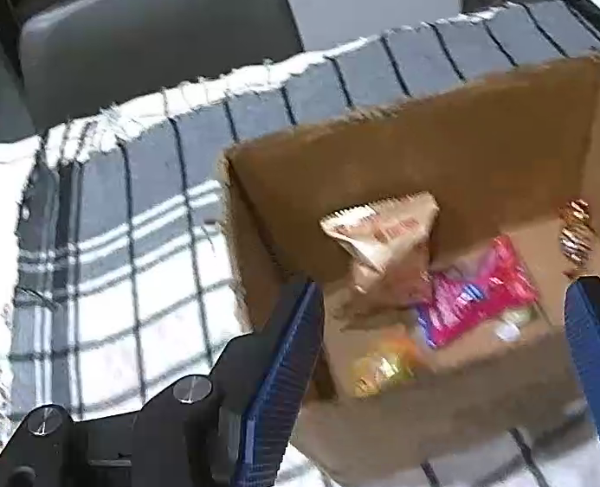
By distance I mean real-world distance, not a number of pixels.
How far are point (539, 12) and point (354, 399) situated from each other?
0.554m

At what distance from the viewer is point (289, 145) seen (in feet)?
0.895

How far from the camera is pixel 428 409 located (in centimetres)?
20.4

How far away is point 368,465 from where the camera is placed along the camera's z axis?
0.854ft

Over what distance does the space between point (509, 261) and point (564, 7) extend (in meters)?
0.404

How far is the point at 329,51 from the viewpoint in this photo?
1.871 feet

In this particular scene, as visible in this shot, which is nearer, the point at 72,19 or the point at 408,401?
the point at 408,401

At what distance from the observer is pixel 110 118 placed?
0.587m

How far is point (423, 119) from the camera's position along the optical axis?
0.901 feet

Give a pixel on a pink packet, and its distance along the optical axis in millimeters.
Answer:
[477, 291], 323 millimeters

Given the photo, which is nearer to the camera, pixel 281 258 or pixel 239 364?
pixel 239 364

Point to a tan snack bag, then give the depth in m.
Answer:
[386, 244], 0.304 m

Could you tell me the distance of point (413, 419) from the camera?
0.211m

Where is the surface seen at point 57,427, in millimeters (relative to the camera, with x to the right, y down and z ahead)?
(-44, 33, 82)

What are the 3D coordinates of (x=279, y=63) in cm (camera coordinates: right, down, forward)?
(-3.0, -21.2, 61.4)

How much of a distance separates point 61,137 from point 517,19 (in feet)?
1.844

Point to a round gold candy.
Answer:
(377,369)

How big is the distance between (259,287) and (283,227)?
0.072m

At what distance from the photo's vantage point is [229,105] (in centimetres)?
55.3

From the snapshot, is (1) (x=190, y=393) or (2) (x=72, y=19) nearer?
(1) (x=190, y=393)

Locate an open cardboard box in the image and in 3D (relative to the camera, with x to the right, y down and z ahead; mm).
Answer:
(494, 144), at (115, -58, 297)
